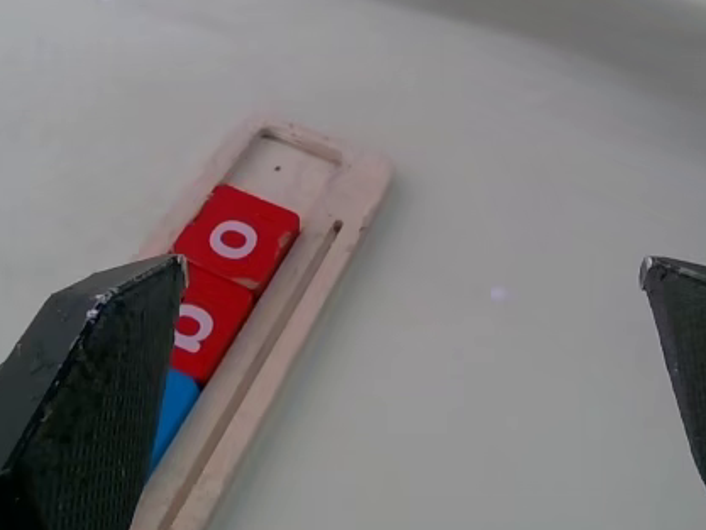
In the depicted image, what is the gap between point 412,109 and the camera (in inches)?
10.09

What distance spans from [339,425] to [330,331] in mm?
30

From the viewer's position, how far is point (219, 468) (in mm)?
176

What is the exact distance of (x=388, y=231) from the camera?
8.90 inches

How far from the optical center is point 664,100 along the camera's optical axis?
0.896 ft

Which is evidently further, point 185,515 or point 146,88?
point 146,88

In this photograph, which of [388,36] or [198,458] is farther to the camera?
[388,36]

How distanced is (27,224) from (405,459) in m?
0.140

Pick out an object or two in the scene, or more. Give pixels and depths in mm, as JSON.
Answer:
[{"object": "tray", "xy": [258, 375], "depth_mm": 191}]

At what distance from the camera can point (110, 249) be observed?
0.214 m

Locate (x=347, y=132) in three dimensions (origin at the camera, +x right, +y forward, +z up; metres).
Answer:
(-0.002, 0.247, 0.049)

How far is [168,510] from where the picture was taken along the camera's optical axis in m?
0.169

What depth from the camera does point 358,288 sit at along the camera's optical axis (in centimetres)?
21.4

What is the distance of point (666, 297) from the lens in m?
0.097

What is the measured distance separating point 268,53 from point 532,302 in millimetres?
143

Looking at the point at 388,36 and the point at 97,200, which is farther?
the point at 388,36

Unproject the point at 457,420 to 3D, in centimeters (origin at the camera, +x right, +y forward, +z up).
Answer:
(3.0, 19.2, -4.4)

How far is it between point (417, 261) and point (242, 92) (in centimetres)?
9.7
